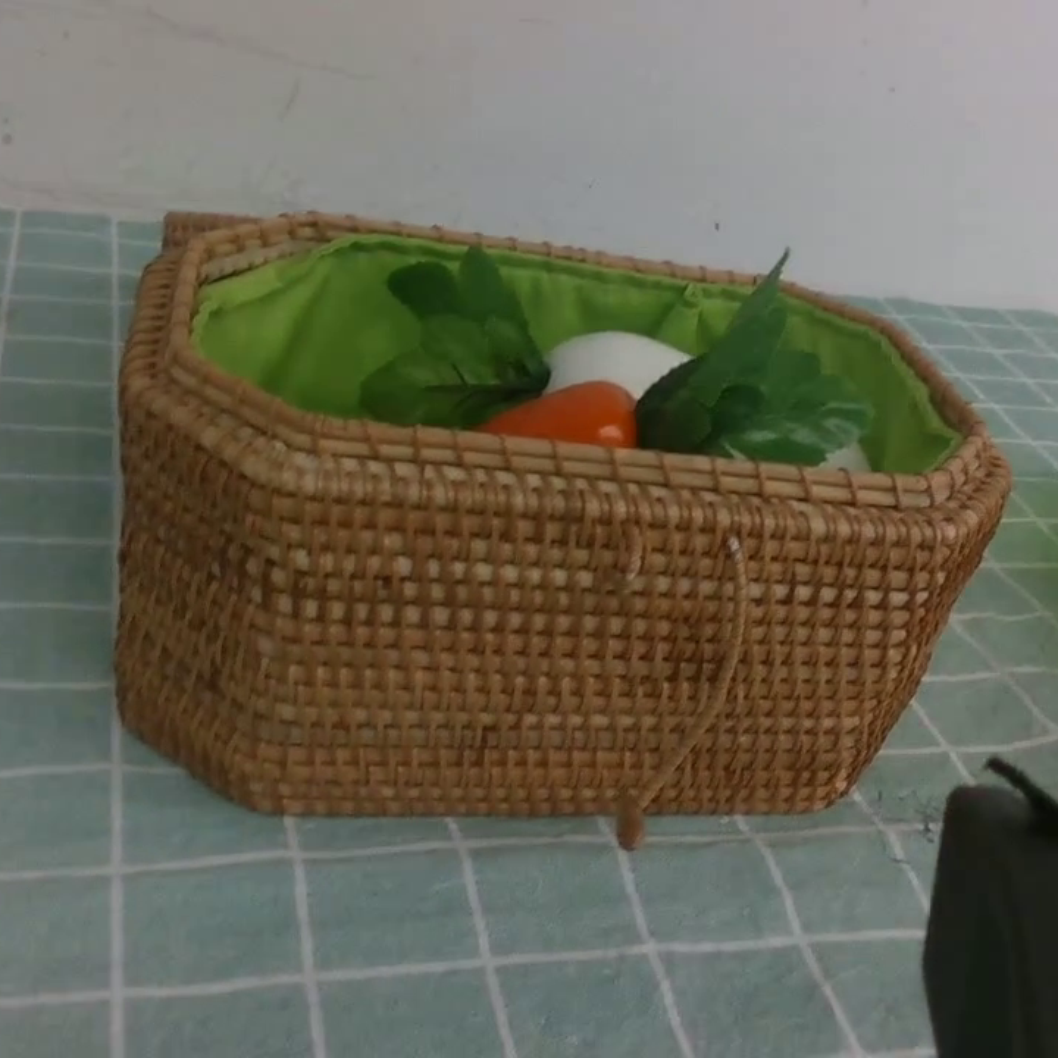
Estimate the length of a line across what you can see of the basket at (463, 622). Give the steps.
Physical size ≈ 25.4 cm
Opposite edges: (124, 497), (968, 578)
Size in the image = sqrt((968 - 124)^2 + (578 - 497)^2) = 848 px
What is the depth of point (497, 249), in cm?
46.7
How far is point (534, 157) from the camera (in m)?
0.791
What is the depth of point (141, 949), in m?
0.354
